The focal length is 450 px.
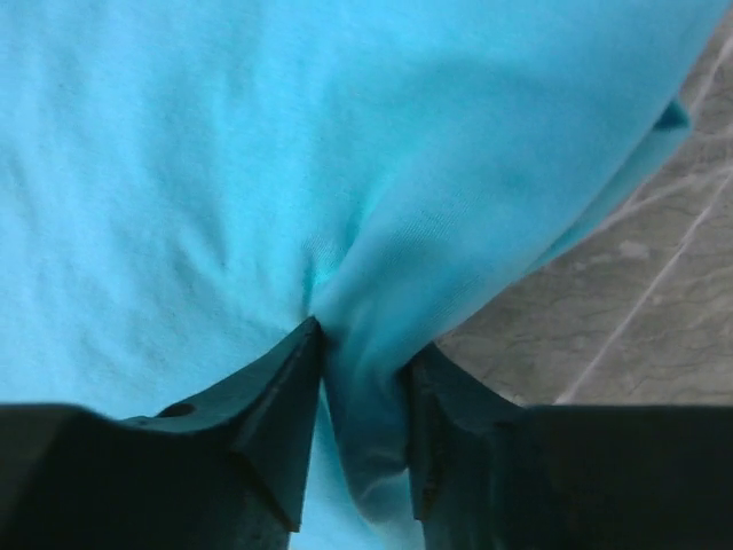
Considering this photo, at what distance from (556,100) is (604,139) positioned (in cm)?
1.5

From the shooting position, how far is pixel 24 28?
0.376ft

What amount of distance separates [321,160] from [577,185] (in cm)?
6.5

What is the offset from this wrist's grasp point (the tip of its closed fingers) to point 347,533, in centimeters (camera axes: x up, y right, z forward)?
(-7.2, -0.5, 0.6)

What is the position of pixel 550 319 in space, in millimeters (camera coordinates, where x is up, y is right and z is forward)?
(-15, 57, 146)

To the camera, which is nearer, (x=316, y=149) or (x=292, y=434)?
(x=292, y=434)

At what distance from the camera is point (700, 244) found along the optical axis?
0.434 ft

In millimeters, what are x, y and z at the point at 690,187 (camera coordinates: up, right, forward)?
(24, 90, 127)

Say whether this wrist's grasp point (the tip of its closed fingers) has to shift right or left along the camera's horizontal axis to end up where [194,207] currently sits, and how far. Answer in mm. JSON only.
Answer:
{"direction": "left", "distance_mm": 46}

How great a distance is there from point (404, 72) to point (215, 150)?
5.4 cm

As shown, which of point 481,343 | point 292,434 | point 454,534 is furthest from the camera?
point 481,343

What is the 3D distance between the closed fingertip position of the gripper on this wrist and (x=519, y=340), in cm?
5.3

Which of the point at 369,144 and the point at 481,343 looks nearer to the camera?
the point at 369,144

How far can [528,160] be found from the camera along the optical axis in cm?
10.8

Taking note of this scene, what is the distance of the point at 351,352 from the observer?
12.7 cm

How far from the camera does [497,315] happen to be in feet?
0.486

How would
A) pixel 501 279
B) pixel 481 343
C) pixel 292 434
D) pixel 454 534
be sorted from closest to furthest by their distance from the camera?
pixel 454 534
pixel 292 434
pixel 501 279
pixel 481 343

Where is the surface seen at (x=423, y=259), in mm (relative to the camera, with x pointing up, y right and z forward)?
(3, 12, 115)

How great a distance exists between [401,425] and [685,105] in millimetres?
117

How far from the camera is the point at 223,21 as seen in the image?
109mm

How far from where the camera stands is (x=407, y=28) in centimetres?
10.7

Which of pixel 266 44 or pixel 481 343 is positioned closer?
pixel 266 44

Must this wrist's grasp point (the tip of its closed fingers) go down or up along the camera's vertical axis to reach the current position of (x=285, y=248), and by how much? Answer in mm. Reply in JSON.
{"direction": "up", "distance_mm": 25}

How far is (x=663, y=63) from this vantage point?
0.340 ft

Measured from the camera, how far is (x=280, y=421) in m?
0.086

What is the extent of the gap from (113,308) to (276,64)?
3.42 inches

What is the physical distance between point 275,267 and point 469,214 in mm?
56
